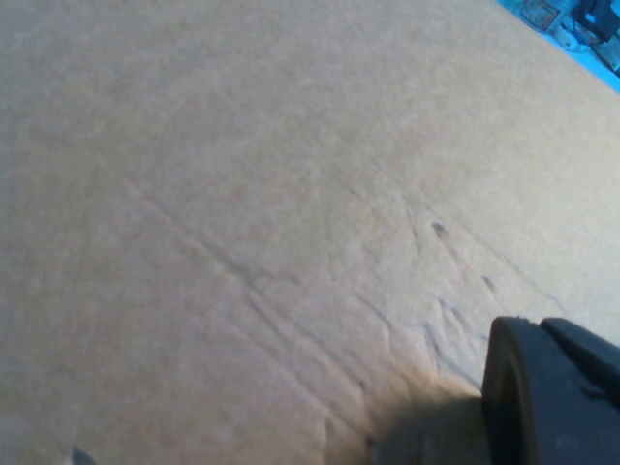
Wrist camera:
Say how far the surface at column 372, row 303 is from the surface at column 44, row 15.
Roughly 11.1 cm
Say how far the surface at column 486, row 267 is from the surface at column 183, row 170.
Roughly 8.5 cm
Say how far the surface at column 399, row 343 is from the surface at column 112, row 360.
Roughly 6.2 cm
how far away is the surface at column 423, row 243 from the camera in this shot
Roughly 15.7 cm
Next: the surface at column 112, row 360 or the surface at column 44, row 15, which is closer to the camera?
The surface at column 112, row 360
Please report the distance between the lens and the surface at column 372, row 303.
Roughly 13.8 cm
